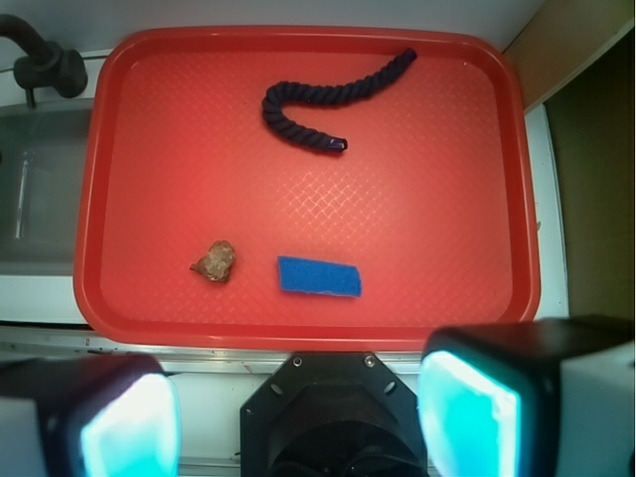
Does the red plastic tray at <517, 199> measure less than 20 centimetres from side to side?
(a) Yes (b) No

(b)

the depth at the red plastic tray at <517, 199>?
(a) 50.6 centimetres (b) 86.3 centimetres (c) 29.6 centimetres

(c)

